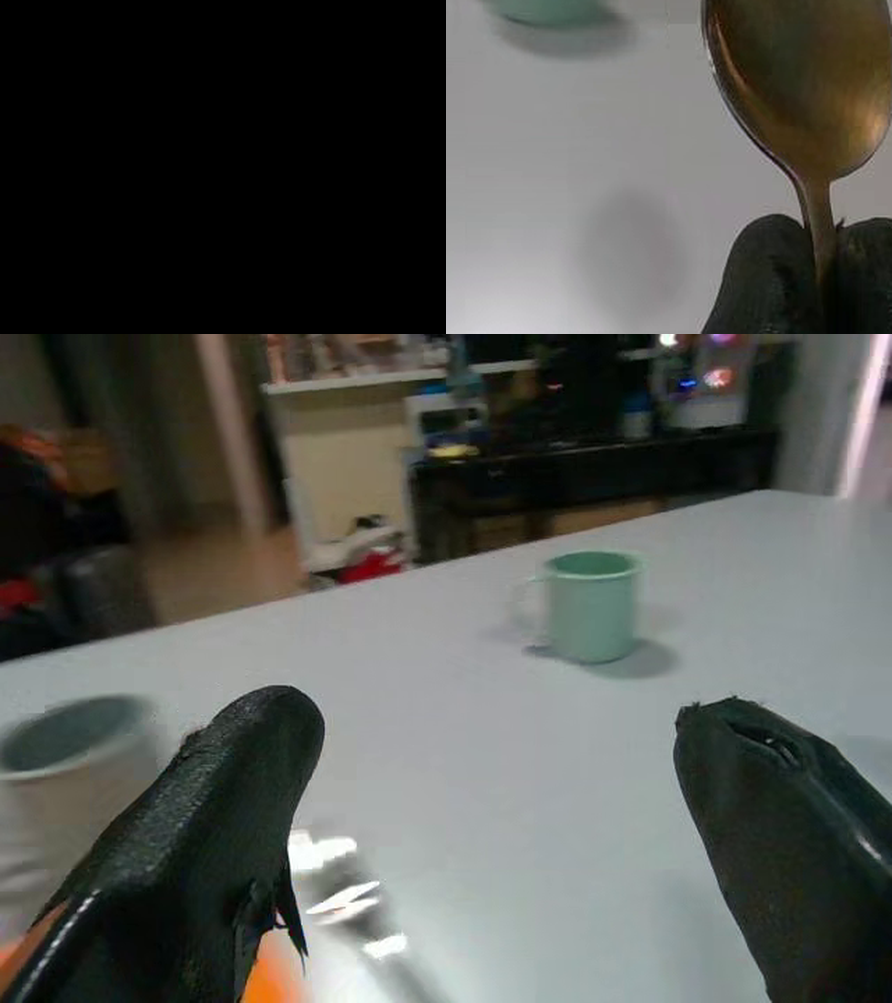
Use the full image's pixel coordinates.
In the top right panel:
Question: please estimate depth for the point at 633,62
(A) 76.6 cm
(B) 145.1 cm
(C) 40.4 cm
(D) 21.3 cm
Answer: (C) 40.4 cm

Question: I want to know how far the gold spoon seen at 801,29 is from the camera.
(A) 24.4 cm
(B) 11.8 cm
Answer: (B) 11.8 cm

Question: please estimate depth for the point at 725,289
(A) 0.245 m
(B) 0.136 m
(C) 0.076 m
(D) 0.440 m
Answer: (C) 0.076 m

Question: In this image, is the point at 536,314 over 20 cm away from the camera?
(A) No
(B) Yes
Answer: (B) Yes

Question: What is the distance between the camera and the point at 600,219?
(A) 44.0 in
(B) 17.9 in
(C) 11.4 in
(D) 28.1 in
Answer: (C) 11.4 in

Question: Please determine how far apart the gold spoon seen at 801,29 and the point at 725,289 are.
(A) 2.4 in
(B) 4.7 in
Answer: (A) 2.4 in

